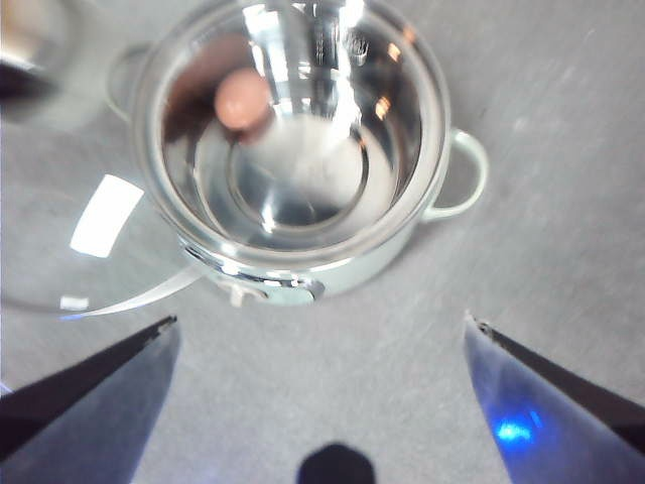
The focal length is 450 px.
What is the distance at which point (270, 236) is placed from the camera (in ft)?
1.42

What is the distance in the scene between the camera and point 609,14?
20.70 inches

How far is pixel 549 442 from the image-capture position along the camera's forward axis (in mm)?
95

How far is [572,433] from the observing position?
0.09m

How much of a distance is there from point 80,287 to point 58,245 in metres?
0.05

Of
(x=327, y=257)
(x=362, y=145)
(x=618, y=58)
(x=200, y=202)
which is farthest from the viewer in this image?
(x=618, y=58)

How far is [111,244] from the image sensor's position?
457mm

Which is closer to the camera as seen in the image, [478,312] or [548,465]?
[548,465]

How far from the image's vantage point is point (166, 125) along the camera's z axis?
1.187 feet

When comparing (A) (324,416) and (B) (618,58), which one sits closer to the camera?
(A) (324,416)

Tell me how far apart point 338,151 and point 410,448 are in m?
0.29

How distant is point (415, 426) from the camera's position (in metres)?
0.42

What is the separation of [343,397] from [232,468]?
0.381ft

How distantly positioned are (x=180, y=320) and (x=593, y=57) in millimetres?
527

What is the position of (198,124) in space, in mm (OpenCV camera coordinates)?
(-117, -102, 401)

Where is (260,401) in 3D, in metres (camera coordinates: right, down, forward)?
(-0.065, 0.150, 0.423)

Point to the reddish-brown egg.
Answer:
(243, 98)

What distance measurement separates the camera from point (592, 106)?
49.8 cm
